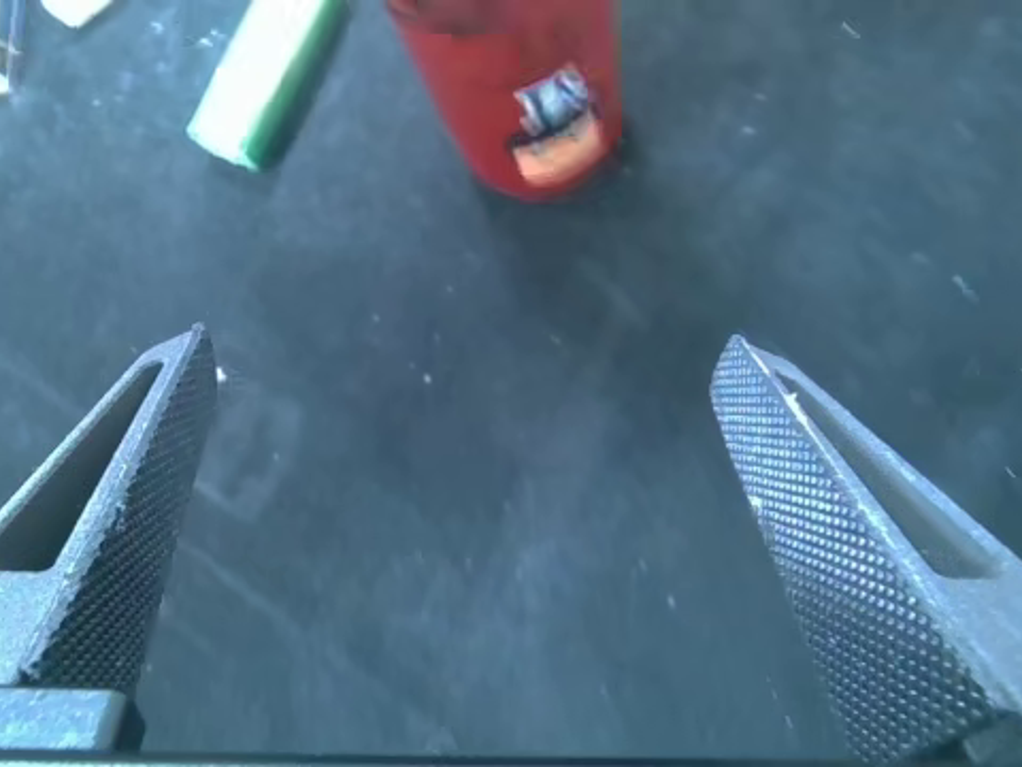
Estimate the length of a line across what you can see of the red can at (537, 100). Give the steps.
Actual size ~ 5.5 cm
Opposite edges: (433, 100), (618, 100)
Apparent size = 618 - 433 = 185 px
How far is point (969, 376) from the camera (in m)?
0.187
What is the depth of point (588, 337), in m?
0.223
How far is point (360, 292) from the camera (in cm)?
25.3
